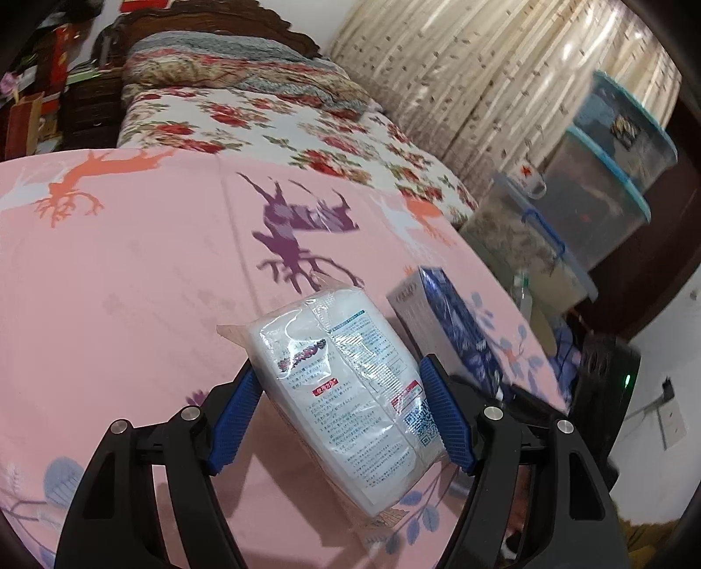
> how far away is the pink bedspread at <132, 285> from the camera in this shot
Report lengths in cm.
About 15.7 centimeters.
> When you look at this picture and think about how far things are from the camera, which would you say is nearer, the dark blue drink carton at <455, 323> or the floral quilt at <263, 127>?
The dark blue drink carton.
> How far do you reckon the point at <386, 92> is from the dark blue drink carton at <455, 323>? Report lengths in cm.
About 186.1 centimeters.
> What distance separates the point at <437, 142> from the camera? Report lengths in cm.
About 134.2 centimeters.
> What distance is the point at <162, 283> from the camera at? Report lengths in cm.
About 17.2 centimeters.
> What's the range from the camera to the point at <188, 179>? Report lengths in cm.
About 27.0 centimeters.
